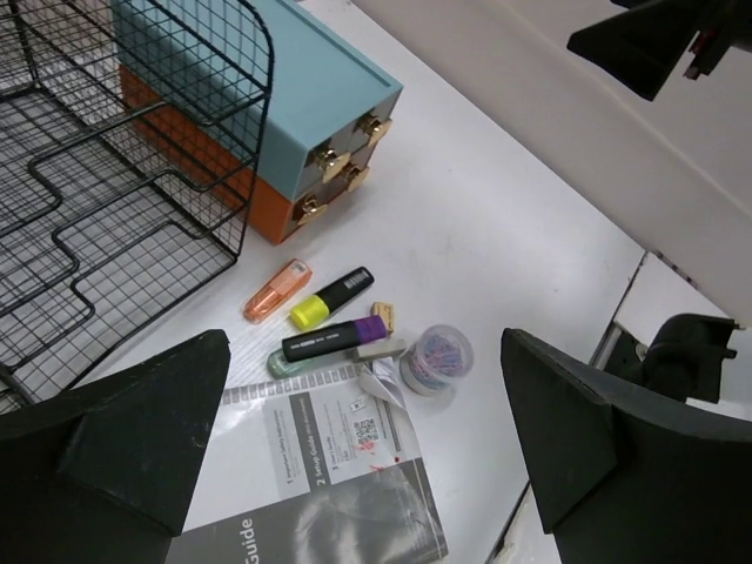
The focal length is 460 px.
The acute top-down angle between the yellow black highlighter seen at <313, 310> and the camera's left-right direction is 46°.
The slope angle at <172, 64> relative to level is 87°.
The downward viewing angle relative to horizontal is 53°.
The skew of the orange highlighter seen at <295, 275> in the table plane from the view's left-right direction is 55°.
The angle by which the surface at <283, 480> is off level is 1°.
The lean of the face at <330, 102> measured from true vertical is 89°.
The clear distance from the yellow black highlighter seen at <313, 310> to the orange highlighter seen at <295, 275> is 1.4 centimeters.
